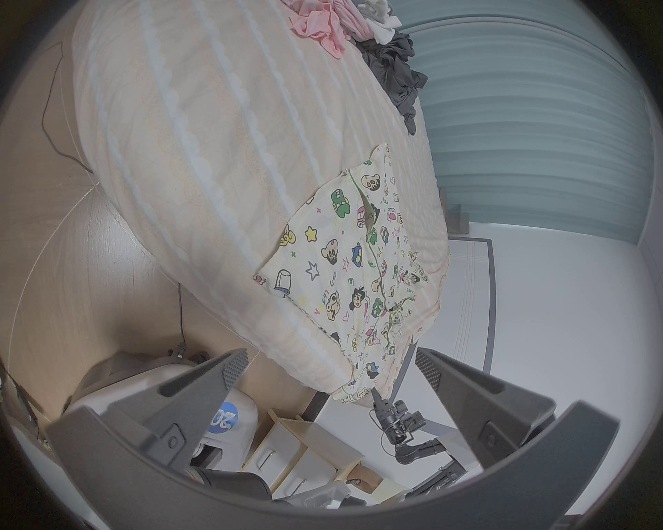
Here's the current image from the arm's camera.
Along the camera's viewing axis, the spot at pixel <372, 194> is 35.5 cm out.
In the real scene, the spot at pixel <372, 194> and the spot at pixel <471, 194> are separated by 167.4 cm, point to point.
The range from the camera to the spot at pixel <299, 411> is 89.6 cm.
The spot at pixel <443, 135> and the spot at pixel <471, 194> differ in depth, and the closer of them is the spot at pixel <443, 135>.
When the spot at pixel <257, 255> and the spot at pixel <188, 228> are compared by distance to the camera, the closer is the spot at pixel <188, 228>.
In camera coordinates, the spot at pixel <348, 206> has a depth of 30.1 cm.
